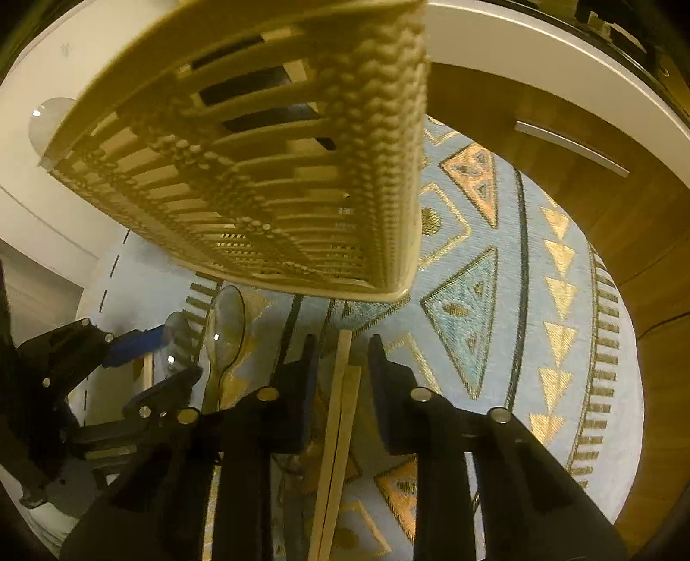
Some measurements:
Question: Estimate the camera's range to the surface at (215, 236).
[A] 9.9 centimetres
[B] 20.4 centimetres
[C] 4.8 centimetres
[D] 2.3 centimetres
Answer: [A]

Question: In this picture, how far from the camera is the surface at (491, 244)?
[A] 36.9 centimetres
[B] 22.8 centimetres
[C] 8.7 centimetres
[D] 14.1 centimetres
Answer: [D]

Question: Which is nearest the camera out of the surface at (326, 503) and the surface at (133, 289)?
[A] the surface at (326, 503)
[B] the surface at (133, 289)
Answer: [A]

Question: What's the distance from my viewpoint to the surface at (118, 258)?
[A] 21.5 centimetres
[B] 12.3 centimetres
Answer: [A]

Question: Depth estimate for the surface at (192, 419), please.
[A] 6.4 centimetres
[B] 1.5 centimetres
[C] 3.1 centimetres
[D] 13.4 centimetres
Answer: [A]

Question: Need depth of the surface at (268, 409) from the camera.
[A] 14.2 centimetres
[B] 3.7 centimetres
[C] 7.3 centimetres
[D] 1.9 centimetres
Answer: [C]

